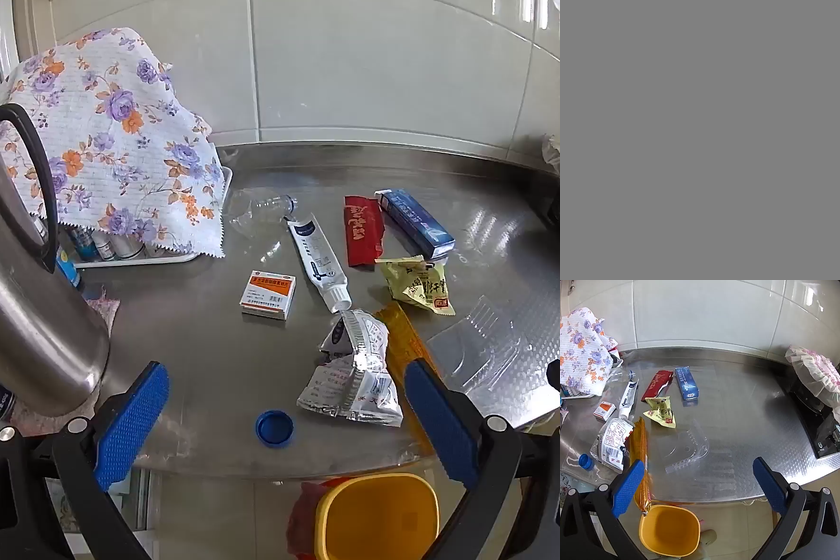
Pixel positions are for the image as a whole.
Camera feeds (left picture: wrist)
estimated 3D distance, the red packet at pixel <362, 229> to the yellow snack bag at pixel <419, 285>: 0.121 meters
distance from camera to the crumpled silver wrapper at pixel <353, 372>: 0.209 meters
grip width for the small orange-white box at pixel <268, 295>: 0.052 meters
